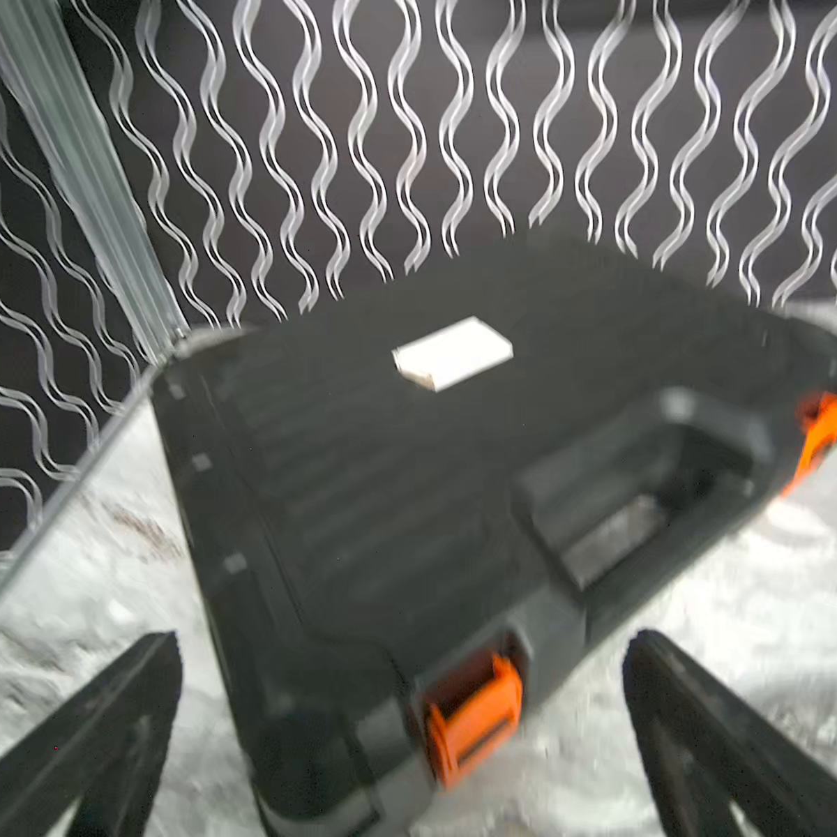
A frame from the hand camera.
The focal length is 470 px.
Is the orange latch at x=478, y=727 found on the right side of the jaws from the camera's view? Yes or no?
Yes
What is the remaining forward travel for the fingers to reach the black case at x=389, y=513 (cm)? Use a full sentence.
Depth-wise, along the approach, the black case at x=389, y=513 lies in front of the fingers by 9.7 centimeters.
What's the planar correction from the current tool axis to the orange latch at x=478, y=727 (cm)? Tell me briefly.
You'd move 2.5 centimeters to the right and 8.1 centimeters down.
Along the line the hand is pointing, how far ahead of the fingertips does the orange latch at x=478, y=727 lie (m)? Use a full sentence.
Along where the gripper points, the separation between its tips and the orange latch at x=478, y=727 is 0.034 meters.
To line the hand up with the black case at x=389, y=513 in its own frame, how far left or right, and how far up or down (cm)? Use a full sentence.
It's 0.7 centimeters to the left and 4.5 centimeters down in the gripper's frame.
